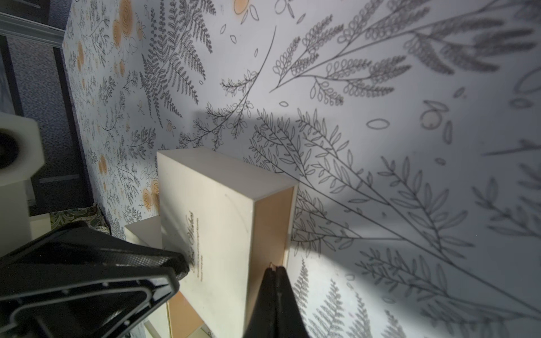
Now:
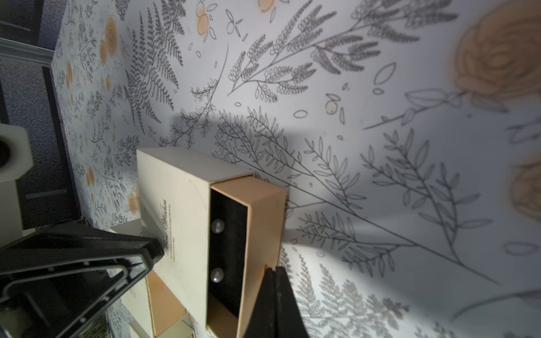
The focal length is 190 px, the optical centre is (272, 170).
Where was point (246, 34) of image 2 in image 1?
[304, 14]
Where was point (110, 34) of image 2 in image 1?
[125, 12]
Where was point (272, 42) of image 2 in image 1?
[343, 26]
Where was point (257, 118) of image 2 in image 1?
[311, 123]
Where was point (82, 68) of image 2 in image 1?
[94, 51]
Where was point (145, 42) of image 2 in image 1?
[166, 22]
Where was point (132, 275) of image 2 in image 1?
[155, 298]
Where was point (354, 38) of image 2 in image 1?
[487, 23]
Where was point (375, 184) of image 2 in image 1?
[492, 230]
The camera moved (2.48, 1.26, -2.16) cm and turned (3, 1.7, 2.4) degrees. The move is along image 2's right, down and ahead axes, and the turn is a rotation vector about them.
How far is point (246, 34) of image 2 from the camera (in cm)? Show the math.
Same point in image 1: (304, 14)
Lens distortion: small, but non-square pixels can throw off triangulation
Depth ≈ 11.4 cm
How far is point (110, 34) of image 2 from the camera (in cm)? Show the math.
Same point in image 1: (125, 12)
Lens distortion: small, but non-square pixels can throw off triangulation
Depth ≈ 23.8 cm
